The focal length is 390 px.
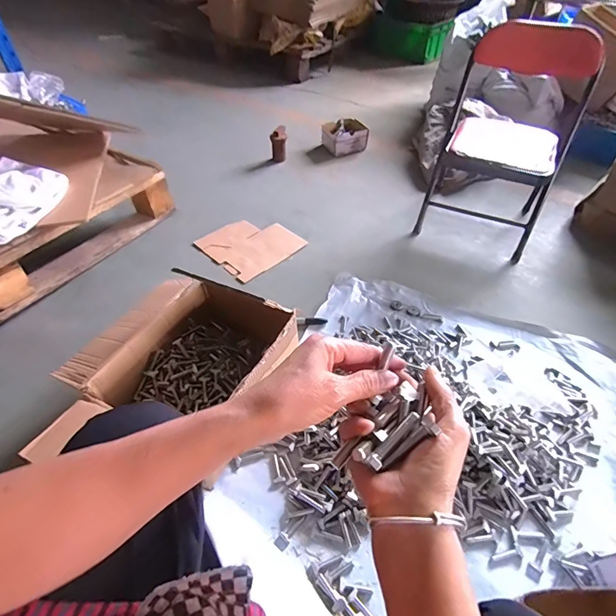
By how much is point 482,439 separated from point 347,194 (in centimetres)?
104.4

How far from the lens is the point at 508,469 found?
2.259 ft

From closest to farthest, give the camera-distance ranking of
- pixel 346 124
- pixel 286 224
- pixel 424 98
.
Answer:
pixel 286 224
pixel 346 124
pixel 424 98

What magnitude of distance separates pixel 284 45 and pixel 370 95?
58.6cm

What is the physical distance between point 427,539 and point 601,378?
2.813 ft

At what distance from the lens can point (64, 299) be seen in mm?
1057

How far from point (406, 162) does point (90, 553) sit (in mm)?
1646

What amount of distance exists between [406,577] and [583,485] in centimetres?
67.0

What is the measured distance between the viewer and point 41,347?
95.9 centimetres

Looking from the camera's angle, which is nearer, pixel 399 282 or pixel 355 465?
pixel 355 465

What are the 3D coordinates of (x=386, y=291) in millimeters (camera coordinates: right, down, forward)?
(217, -47, 1072)

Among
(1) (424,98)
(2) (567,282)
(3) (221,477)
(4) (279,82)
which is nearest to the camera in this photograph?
(3) (221,477)

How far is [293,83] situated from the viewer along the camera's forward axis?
2258 millimetres

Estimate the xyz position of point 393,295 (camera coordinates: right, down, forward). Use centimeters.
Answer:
(23.3, -3.4, 105.7)

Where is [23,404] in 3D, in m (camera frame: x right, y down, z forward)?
(-0.685, 0.232, 0.934)

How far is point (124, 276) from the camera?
1.124 meters

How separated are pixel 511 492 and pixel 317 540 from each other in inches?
13.63

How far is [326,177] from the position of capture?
5.203 ft

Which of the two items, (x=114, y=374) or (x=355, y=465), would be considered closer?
(x=355, y=465)

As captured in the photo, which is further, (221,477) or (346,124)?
(346,124)

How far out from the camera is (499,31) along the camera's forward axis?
1.073 m

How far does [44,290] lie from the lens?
1056 millimetres

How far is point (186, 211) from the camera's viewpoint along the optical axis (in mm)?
1315
